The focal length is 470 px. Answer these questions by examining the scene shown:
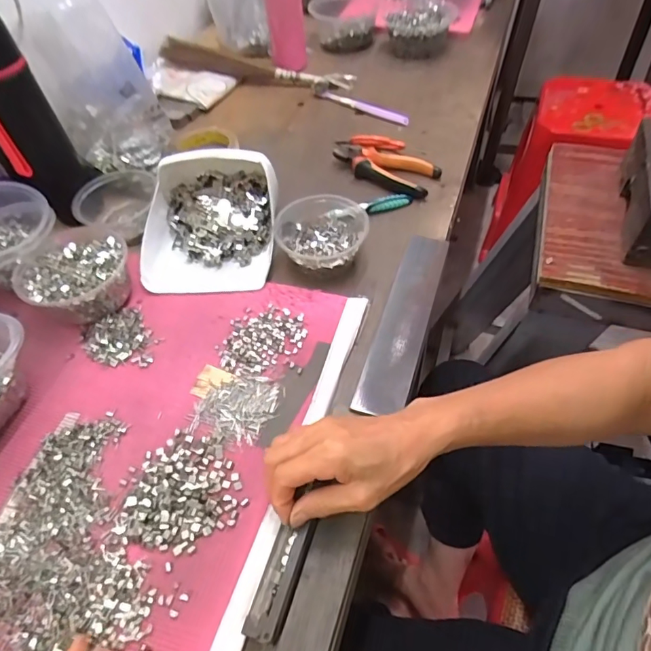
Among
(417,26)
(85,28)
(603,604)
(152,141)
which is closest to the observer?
(603,604)

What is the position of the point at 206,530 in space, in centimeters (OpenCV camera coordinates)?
(-9.6, 16.6, 38.3)

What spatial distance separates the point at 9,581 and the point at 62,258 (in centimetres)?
32.0

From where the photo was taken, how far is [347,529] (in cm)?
39.1

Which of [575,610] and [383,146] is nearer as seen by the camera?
[575,610]

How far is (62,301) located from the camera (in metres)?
0.481

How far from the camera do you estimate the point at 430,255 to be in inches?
21.52

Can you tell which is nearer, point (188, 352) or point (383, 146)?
point (188, 352)

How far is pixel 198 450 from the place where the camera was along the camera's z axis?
424mm

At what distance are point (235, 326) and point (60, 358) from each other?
0.186 metres

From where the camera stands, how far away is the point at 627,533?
477mm

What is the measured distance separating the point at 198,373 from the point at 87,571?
0.626 ft

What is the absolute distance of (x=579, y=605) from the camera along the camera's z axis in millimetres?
419

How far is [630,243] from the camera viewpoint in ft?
1.923

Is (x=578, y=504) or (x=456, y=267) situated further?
(x=456, y=267)

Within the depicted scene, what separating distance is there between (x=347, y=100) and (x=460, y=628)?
76.4cm

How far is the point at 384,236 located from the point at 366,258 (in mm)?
45

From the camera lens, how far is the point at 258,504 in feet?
1.289

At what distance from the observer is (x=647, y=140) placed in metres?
0.599

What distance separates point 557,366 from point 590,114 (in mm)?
1051

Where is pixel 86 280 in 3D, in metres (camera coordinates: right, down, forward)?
(-0.248, -0.047, 0.493)

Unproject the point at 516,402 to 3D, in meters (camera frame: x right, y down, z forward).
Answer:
(0.148, 0.060, 0.368)

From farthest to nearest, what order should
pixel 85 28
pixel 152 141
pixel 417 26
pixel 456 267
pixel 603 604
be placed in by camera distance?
pixel 456 267 → pixel 417 26 → pixel 152 141 → pixel 85 28 → pixel 603 604
